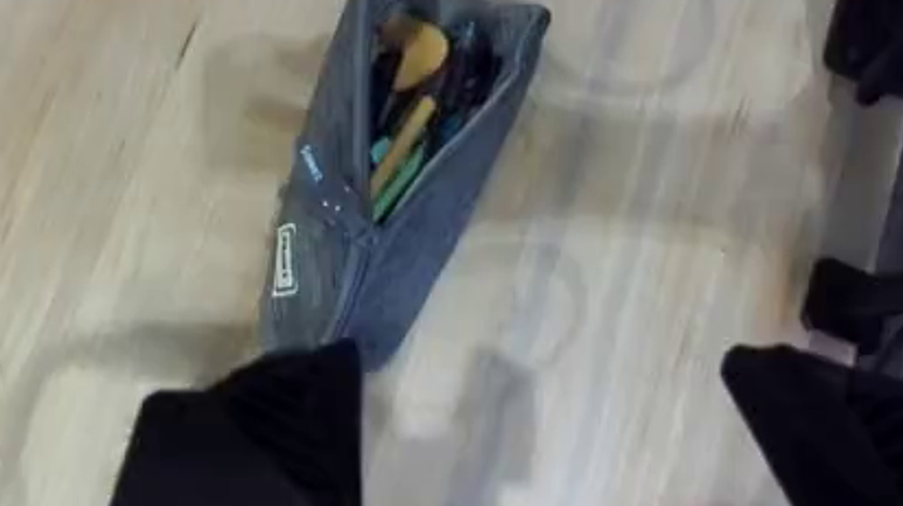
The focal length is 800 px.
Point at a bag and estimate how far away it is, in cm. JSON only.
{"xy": [353, 263], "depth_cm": 37.0}
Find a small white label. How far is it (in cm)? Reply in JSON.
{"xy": [286, 281], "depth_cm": 41.3}
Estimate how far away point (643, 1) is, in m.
0.509
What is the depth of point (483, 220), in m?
0.477
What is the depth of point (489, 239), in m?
0.475
